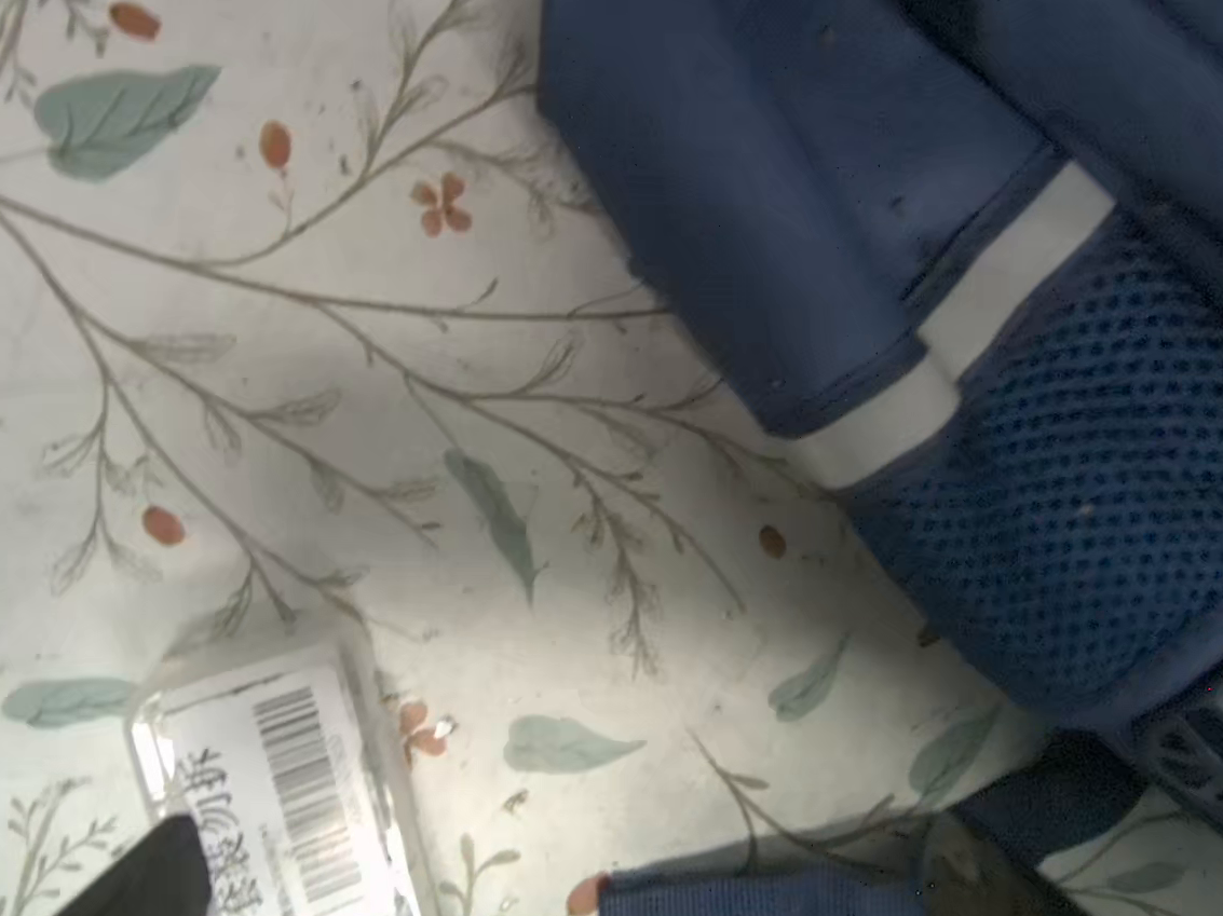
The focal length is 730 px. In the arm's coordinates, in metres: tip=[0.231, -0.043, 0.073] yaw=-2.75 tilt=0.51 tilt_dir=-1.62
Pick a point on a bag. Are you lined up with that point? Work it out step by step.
Bag: at (1082, 138)
Going straight down, the gripper lands at: (486, 689)
Error right in the image ≈ 0.082 m
Error up in the image ≈ 0.093 m
Image right, in the arm's axes = (cos(yaw), sin(yaw)) = (cos(-2.75), sin(-2.75)) = (-0.924, -0.382)
Image up, in the arm's axes = (-sin(yaw), cos(yaw)) = (0.382, -0.924)
Move = error right · image right + error up · image up = 0.082 · (-0.924, -0.382) + 0.093 · (0.382, -0.924) = (-0.040, -0.117) m
Goal = tip + move = (0.231, -0.043) + (-0.040, -0.117) = (0.191, -0.160) m
Length of the move = √((-0.040)² + (-0.117)²) = 0.124 m
Lined up (within 0.02 m)? 0.124 ≥ 0.02, so no
